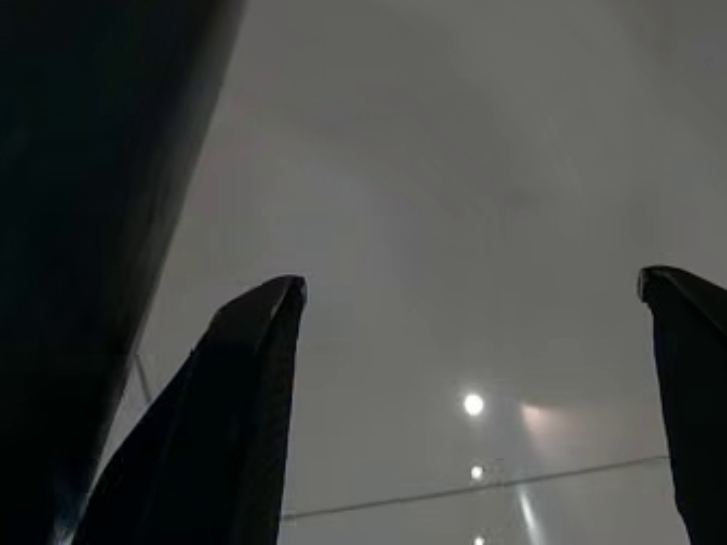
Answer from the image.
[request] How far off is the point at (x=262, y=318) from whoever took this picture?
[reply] 0.098 meters.
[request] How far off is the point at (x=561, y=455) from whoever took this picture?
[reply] 0.906 meters.
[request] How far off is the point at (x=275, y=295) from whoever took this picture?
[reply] 0.106 meters.
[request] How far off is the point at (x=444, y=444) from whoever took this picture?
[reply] 0.878 meters.
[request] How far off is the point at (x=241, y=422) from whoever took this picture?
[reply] 0.082 meters.
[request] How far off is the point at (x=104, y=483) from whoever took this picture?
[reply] 0.082 meters.
